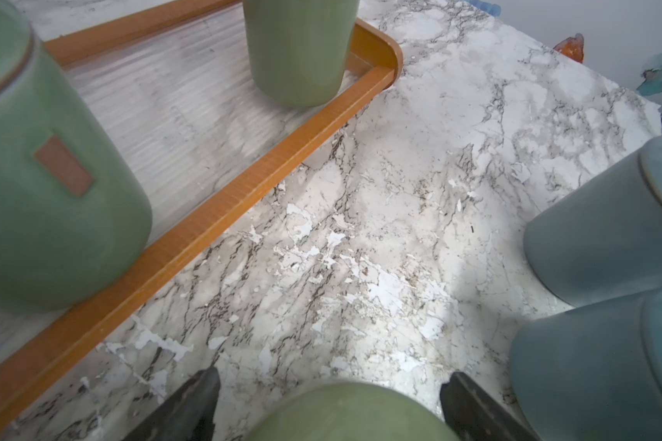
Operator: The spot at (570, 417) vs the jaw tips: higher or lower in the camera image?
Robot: lower
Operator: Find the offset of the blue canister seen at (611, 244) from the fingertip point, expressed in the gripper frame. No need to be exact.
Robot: 175 mm to the right, then 10 mm up, then 78 mm forward
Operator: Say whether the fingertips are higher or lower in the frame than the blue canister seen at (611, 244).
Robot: lower
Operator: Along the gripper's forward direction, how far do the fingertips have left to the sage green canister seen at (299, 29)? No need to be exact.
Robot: 116 mm
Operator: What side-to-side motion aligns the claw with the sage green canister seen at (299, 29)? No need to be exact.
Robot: 16 mm to the left
